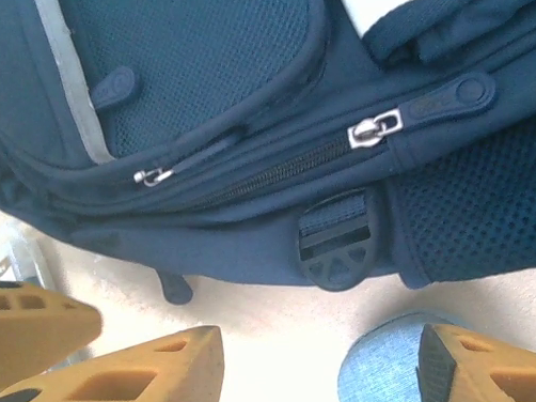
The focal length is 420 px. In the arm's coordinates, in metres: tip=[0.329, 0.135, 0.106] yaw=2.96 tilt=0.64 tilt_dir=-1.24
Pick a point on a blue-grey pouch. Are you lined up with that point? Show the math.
Blue-grey pouch: pixel (379, 393)
Going straight down, the gripper lands at: (400, 288)
Error right in the picture ~ -0.002 m
Error up in the picture ~ -0.034 m
Picture right, in the arm's axes = (cos(yaw), sin(yaw)) = (cos(2.96), sin(2.96)) = (-0.984, 0.181)
Picture up, in the arm's axes = (-sin(yaw), cos(yaw)) = (-0.181, -0.984)
Move = error right * picture right + error up * picture up = -0.002 * (-0.984, 0.181) + (-0.034) * (-0.181, -0.984) = (0.008, 0.033) m
New position = tip + move = (0.329, 0.135) + (0.008, 0.033) = (0.337, 0.168) m
Distance to move = sqrt(0.008**2 + 0.033**2) = 0.034 m
Lined up (within 0.02 m)? 0.034 >= 0.02, so no
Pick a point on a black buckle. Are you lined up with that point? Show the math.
Black buckle: pixel (334, 251)
Going straight down, the gripper lands at: (400, 288)
Error right in the picture ~ -0.010 m
Error up in the picture ~ 0.019 m
Picture right, in the arm's axes = (cos(yaw), sin(yaw)) = (cos(2.96), sin(2.96)) = (-0.984, 0.181)
Picture up, in the arm's axes = (-sin(yaw), cos(yaw)) = (-0.181, -0.984)
Move = error right * picture right + error up * picture up = -0.010 * (-0.984, 0.181) + 0.019 * (-0.181, -0.984) = (0.006, -0.021) m
New position = tip + move = (0.329, 0.135) + (0.006, -0.021) = (0.335, 0.114) m
Distance to move = sqrt(0.006**2 + (-0.021)**2) = 0.022 m
Lined up (within 0.02 m)? 0.022 >= 0.02, so no
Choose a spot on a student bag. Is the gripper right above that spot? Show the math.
Student bag: pixel (196, 67)
Going straight down, the gripper lands at: (400, 288)
Error right in the picture ~ -0.057 m
Error up in the picture ~ 0.081 m
Picture right, in the arm's axes = (cos(yaw), sin(yaw)) = (cos(2.96), sin(2.96)) = (-0.984, 0.181)
Picture up, in the arm's axes = (-sin(yaw), cos(yaw)) = (-0.181, -0.984)
Move = error right * picture right + error up * picture up = -0.057 * (-0.984, 0.181) + 0.081 * (-0.181, -0.984) = (0.041, -0.090) m
New position = tip + move = (0.329, 0.135) + (0.041, -0.090) = (0.370, 0.045) m
Distance to move = sqrt(0.041**2 + (-0.090)**2) = 0.099 m
Lined up (within 0.02 m)? 0.099 >= 0.02, so no
